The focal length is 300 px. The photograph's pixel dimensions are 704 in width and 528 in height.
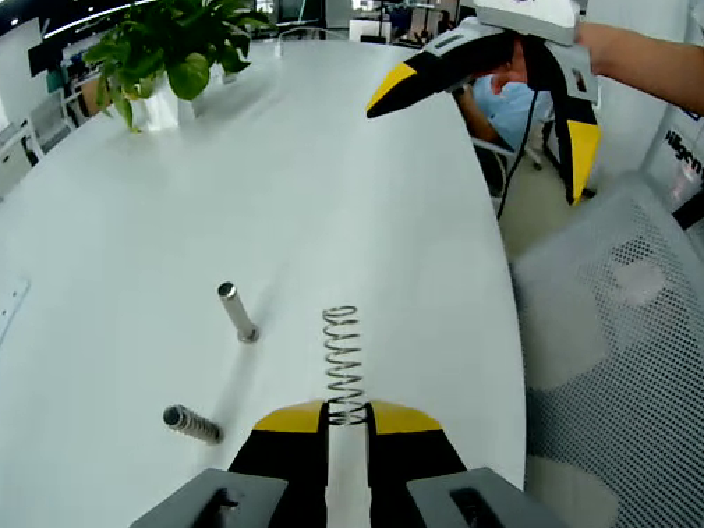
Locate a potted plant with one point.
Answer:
[167,67]

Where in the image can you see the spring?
(342, 360)

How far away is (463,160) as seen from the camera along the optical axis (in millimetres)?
405

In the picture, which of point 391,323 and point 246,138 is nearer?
point 391,323

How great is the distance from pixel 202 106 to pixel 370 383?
657 millimetres

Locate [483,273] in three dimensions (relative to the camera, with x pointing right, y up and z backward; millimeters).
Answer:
(125, -8, -263)

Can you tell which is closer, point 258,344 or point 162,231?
point 258,344

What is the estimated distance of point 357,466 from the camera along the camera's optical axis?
15.4 cm

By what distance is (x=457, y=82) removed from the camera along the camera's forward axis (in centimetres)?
18.1

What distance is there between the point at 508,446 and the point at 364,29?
15.394 feet

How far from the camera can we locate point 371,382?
192mm

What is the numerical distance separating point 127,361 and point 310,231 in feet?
0.678

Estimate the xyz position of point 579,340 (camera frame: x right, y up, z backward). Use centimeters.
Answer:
(18.5, -5.9, -18.1)

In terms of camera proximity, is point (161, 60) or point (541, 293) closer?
point (541, 293)

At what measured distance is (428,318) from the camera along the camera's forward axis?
229mm

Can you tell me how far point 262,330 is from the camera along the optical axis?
21.3 centimetres

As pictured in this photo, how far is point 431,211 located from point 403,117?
27.9cm

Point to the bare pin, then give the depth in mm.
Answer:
[237, 309], 175 mm

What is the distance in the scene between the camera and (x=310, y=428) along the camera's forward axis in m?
0.086

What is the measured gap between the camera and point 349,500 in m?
0.138
